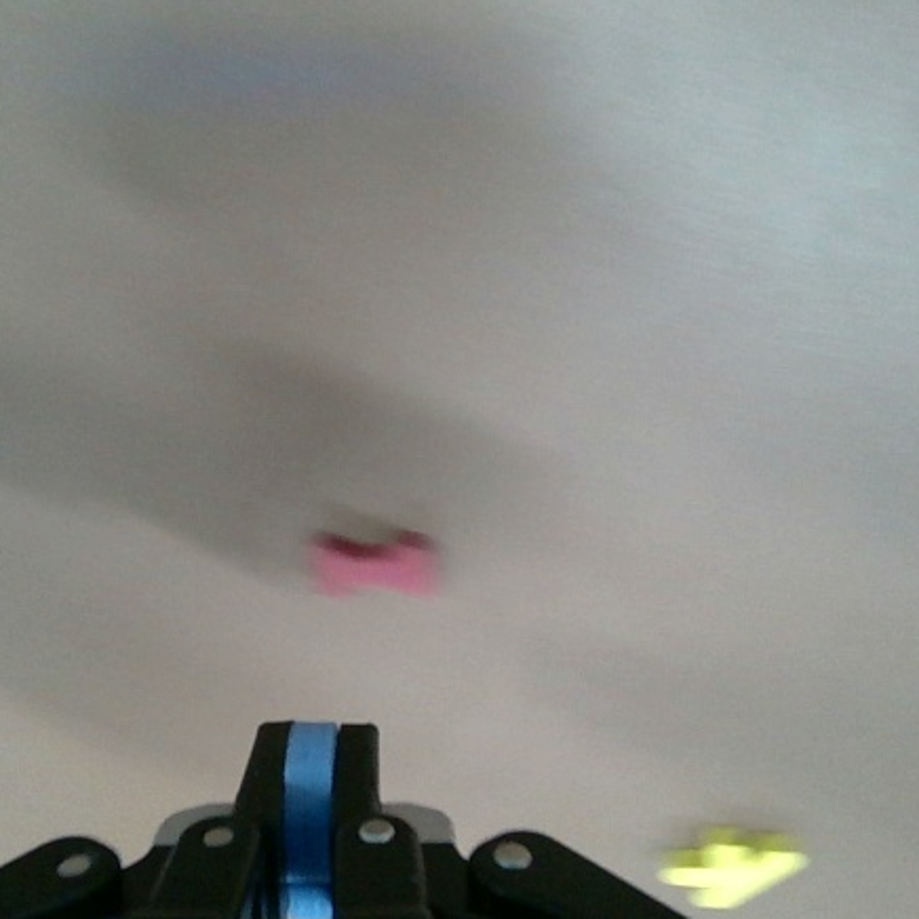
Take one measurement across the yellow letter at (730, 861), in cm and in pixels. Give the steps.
True span ≈ 3.5 cm
Edge pixels: (684, 888), (781, 833)
Span in the image = √((781 - 684)² + (888 - 833)²) = 112 px
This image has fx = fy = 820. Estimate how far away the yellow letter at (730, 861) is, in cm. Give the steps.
Distance = focal length × true span / span in the image = 820 × 3.5 / 112 = 25.6 cm
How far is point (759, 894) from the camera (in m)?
0.253
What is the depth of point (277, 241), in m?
0.196
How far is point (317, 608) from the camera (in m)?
0.236
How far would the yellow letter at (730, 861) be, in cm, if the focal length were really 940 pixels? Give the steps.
Distance = focal length × true span / span in the image = 940 × 3.5 / 112 = 29.4 cm
